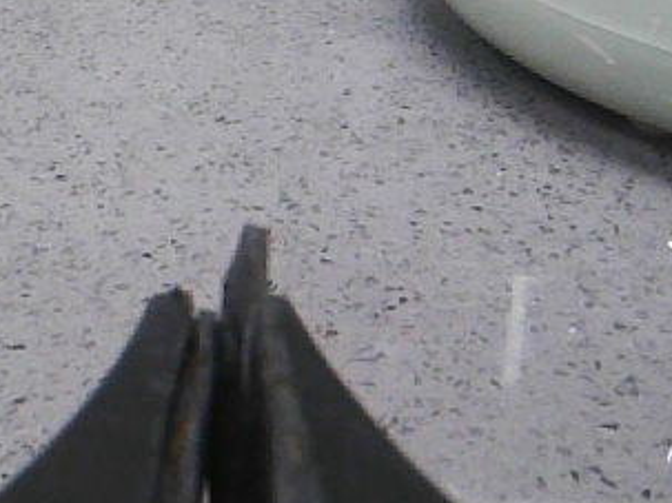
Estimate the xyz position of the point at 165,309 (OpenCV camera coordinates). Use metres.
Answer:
(-0.019, 0.006, 0.119)

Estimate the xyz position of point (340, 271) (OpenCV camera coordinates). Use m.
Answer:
(0.001, 0.004, 0.242)

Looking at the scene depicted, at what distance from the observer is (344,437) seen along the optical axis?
0.295 feet

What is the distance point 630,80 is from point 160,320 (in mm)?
191

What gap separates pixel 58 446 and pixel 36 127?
8.06 inches

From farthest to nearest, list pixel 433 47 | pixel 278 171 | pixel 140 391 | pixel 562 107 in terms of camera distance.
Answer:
pixel 433 47
pixel 562 107
pixel 278 171
pixel 140 391

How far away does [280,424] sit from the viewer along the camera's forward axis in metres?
0.09

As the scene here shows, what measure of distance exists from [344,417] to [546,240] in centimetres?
17.4

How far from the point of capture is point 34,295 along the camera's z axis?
0.22m

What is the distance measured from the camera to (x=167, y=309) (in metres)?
0.12

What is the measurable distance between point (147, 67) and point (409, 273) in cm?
11.3

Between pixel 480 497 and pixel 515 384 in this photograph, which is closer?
pixel 480 497

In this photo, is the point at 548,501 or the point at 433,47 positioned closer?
the point at 548,501

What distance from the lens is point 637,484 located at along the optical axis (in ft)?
0.66

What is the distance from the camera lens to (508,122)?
306 mm

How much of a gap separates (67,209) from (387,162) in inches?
3.28

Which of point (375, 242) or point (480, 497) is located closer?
point (480, 497)

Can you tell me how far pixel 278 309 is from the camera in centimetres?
11.7

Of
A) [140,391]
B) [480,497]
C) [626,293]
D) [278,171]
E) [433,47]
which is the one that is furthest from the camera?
[433,47]

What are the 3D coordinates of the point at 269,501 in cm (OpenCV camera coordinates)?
(-0.5, 1.9, 8.4)

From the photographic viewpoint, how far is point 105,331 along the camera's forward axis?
0.709 feet

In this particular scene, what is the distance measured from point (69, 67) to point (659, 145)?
0.17 metres

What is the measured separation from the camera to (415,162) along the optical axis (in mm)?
283
